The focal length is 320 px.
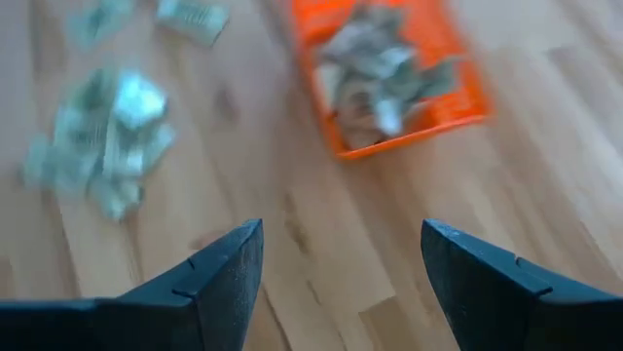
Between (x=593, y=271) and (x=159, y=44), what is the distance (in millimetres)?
414

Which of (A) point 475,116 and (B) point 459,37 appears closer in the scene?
(A) point 475,116

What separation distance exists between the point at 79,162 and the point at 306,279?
211 millimetres

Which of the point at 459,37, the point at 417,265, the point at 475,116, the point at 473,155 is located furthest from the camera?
the point at 459,37

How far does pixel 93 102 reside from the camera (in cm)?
27.3

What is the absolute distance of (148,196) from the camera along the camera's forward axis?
0.847 feet

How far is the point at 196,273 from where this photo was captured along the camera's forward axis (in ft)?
0.224

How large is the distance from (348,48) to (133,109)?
18.9cm

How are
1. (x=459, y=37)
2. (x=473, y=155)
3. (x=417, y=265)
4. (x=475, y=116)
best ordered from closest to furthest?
1. (x=475, y=116)
2. (x=417, y=265)
3. (x=473, y=155)
4. (x=459, y=37)

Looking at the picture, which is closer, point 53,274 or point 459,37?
point 53,274

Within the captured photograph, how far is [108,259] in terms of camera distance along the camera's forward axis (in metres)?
0.247

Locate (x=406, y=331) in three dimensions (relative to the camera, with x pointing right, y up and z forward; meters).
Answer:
(0.068, -0.115, 0.235)

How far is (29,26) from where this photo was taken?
29.4 centimetres

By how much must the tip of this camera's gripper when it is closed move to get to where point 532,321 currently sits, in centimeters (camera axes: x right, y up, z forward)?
(3.1, -0.9, -5.0)

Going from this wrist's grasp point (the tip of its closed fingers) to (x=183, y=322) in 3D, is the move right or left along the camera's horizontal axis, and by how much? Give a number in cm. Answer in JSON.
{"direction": "left", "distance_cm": 3.4}

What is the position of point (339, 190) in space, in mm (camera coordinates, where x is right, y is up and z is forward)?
(19, -11, 260)

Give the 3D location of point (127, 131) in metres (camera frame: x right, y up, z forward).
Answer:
(-0.160, 0.039, 0.267)

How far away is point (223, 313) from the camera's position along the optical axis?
0.236 ft

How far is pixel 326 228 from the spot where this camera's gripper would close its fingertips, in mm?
145

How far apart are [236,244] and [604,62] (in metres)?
0.369

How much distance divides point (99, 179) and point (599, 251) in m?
0.406

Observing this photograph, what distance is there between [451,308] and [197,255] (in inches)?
2.75

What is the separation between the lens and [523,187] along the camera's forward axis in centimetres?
26.0

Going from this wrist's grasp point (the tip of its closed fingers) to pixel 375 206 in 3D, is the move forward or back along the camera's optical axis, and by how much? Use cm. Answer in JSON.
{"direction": "forward", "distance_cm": 14.8}

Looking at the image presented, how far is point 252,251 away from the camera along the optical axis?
92mm

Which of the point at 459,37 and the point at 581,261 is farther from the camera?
the point at 459,37

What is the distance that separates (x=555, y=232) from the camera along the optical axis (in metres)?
0.252
